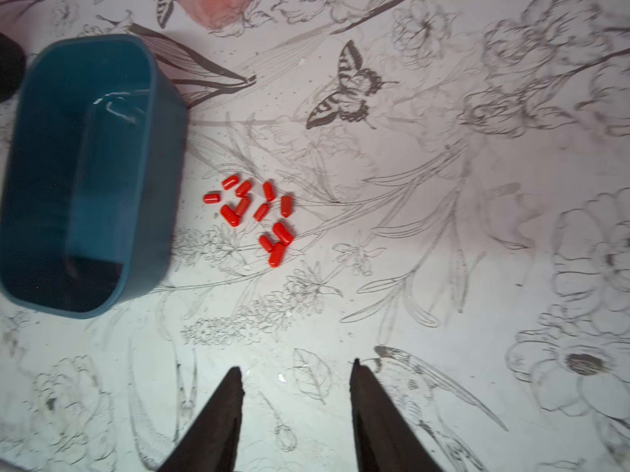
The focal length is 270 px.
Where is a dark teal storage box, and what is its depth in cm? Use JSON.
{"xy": [95, 158], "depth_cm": 32.4}
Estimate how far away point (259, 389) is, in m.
0.254
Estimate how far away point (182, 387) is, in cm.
27.3
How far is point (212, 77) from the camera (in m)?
0.298
